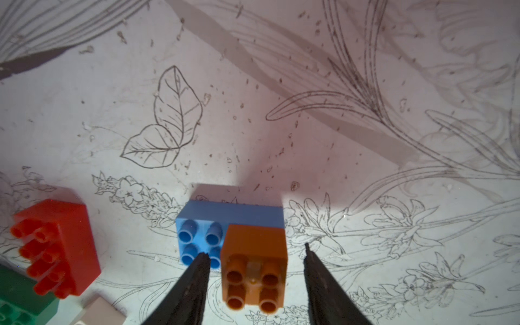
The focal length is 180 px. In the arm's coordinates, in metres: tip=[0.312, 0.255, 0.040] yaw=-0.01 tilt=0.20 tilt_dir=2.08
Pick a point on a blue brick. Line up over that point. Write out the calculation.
Blue brick: pixel (225, 213)
Spot straight below the gripper: (256, 263)
Error right in the image ≈ -0.021 m
Error up in the image ≈ 0.014 m
Image right, in the arm's axes = (cos(yaw), sin(yaw)) = (cos(-0.01), sin(-0.01)) = (1.000, -0.010)
Image up, in the arm's axes = (-sin(yaw), cos(yaw)) = (0.010, 1.000)
Move = error right · image right + error up · image up = -0.021 · (1.000, -0.010) + 0.014 · (0.010, 1.000) = (-0.021, 0.014) m
Goal = tip + move = (0.312, 0.255) + (-0.021, 0.014) = (0.291, 0.269) m
Length of the move = √((-0.021)² + 0.014²) = 0.025 m
Lined up already (within 0.02 m)? 0.025 ≥ 0.02, so no
